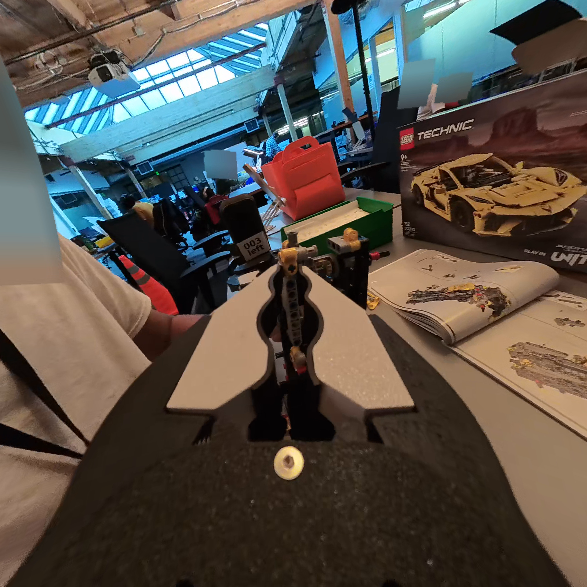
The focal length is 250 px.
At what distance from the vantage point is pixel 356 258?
18.1 cm

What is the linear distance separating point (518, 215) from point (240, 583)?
57.3cm

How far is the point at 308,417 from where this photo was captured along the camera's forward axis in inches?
6.70

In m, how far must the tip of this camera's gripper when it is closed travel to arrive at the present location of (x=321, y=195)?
1.096

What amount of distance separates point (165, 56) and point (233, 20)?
121.5 centimetres

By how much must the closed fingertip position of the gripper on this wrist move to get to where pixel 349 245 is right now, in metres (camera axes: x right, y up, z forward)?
(0.041, 0.019, 0.023)

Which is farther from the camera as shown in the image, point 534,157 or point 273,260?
point 534,157

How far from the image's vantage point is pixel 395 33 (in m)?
4.660

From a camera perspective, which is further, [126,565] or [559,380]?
[559,380]

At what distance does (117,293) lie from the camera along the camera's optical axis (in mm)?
393

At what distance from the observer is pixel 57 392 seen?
0.266 metres

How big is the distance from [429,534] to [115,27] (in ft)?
18.980

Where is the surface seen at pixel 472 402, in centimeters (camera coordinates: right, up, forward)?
(20.4, -12.4, 28.0)

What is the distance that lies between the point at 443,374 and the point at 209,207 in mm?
3321

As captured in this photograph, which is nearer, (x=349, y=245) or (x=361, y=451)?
(x=361, y=451)

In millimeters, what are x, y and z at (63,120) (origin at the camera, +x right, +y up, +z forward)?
(-4501, 3378, 4812)

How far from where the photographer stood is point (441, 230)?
565 mm

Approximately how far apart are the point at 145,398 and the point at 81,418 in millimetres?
312

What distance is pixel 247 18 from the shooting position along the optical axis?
392.4cm

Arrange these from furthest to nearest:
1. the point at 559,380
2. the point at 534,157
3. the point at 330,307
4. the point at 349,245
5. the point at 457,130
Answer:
the point at 457,130 → the point at 534,157 → the point at 559,380 → the point at 349,245 → the point at 330,307

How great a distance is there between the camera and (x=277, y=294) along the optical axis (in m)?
0.127

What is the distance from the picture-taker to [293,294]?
144 mm

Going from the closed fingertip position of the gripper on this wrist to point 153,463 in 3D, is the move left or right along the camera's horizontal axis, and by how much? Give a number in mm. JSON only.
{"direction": "left", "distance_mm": 29}

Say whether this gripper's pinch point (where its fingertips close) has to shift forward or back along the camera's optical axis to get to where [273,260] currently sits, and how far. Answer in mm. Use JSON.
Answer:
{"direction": "forward", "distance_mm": 148}

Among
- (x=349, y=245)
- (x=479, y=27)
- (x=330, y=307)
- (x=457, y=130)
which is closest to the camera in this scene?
(x=330, y=307)

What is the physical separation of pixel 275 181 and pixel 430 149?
2.568 feet

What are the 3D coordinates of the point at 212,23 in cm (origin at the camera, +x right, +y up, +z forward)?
(-126.9, 421.3, 384.9)
